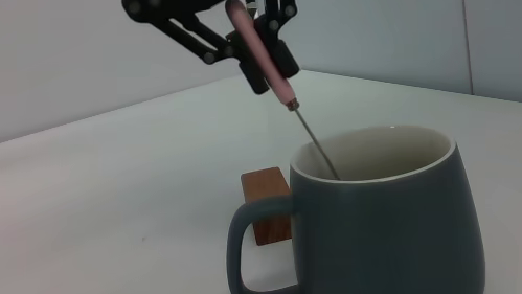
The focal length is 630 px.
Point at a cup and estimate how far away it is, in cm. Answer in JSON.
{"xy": [399, 262], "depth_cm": 27.9}
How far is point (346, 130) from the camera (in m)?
0.638
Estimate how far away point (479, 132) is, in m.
0.571
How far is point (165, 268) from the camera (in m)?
0.414
